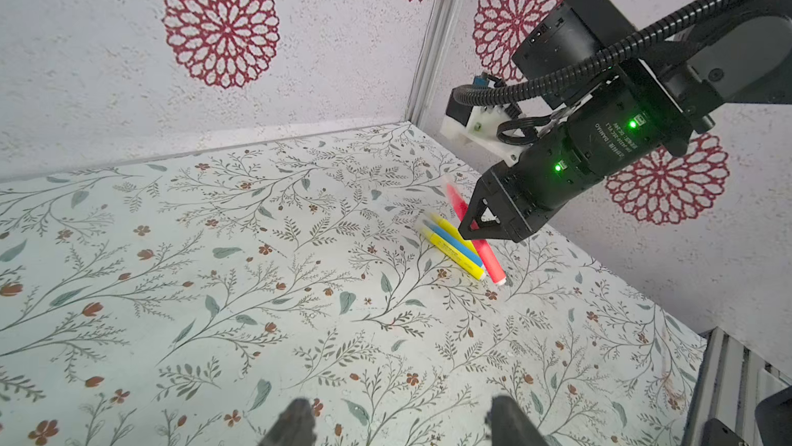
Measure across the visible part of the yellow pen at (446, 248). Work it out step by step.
Actual size ≈ 13.0 cm
Edges: (416, 224), (483, 277)
Apparent size = sqrt((483 - 416)^2 + (277 - 224)^2) = 85 px
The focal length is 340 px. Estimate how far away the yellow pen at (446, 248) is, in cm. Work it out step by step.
Distance from the camera = focal length * actual size / apparent size = 340 * 13.0 / 85 = 52.0 cm
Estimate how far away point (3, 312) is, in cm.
31.2
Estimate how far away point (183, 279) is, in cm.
38.6
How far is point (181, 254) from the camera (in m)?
0.409
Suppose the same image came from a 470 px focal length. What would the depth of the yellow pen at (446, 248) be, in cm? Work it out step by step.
Distance from the camera = focal length * actual size / apparent size = 470 * 13.0 / 85 = 71.9 cm
